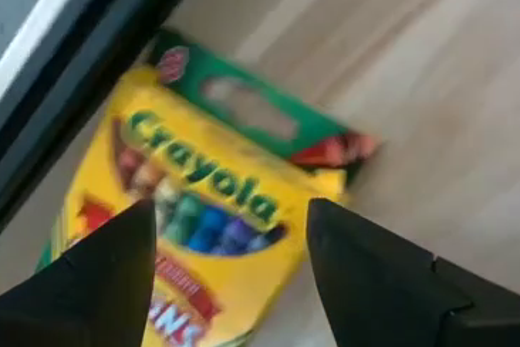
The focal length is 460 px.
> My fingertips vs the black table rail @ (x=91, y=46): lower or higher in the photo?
Lower.
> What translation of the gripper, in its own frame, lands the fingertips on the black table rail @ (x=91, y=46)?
Left by 39 millimeters, up by 35 millimeters, forward by 33 millimeters.
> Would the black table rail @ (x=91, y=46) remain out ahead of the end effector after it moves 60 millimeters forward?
Nope.
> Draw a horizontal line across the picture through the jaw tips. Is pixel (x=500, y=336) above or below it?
Below.
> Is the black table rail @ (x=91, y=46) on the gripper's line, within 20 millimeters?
Nope.
